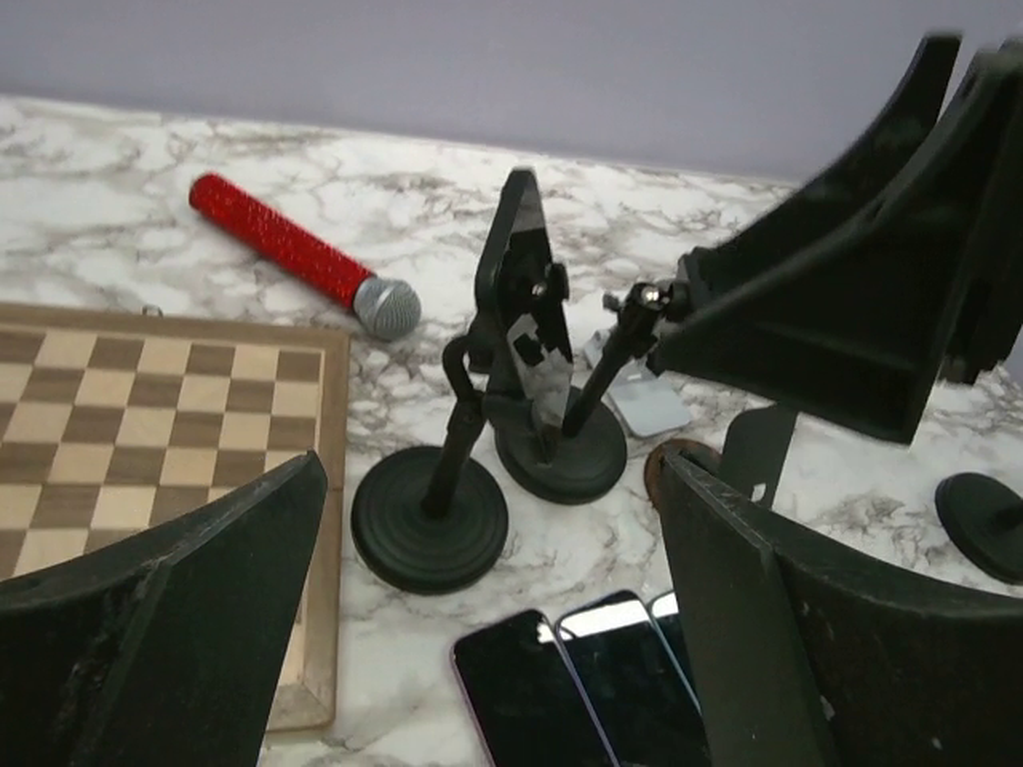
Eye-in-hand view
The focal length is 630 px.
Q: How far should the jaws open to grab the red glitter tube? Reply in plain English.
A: Probably around 36 millimeters.
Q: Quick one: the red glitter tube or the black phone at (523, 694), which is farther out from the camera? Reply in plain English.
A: The red glitter tube lies farther out.
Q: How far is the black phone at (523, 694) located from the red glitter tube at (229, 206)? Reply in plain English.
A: The distance is about 461 millimeters.
